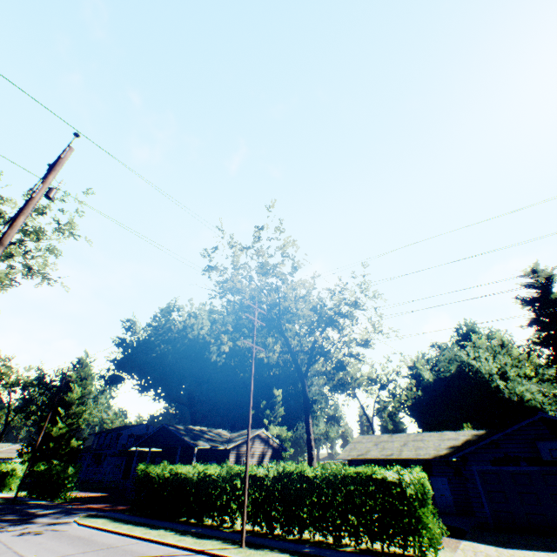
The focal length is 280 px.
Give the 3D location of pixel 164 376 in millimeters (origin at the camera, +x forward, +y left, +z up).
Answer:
(52750, 21677, -18545)

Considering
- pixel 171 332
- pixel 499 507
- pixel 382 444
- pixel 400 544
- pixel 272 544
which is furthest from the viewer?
pixel 171 332

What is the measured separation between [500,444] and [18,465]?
50181 mm

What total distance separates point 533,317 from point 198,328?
57.3 meters

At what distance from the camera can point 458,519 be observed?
1878cm

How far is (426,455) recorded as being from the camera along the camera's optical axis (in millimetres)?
22609

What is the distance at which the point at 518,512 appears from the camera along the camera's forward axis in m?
15.9

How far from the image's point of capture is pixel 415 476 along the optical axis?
1170cm

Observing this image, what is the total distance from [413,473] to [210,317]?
65.3 meters

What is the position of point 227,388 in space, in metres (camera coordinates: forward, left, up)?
(53.91, 9.85, -21.31)

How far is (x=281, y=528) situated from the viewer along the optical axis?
543 inches

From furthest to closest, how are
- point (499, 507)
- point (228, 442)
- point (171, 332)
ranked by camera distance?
1. point (171, 332)
2. point (228, 442)
3. point (499, 507)

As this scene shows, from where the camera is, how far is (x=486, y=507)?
16672mm

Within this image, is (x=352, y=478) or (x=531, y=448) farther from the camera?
(x=531, y=448)

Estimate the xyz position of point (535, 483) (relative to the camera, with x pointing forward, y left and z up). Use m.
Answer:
(16.05, -14.82, -11.81)

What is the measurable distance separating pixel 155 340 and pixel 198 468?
42333 mm

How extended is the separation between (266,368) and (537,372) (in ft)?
171

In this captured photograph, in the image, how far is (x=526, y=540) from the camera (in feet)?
45.2

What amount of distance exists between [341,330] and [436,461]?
54.6ft

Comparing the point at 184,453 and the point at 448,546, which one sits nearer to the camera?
the point at 448,546

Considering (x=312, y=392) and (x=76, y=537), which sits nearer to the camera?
(x=76, y=537)

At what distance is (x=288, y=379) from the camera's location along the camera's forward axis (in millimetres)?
60625

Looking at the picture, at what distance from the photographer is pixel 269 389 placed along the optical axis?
56.3 metres
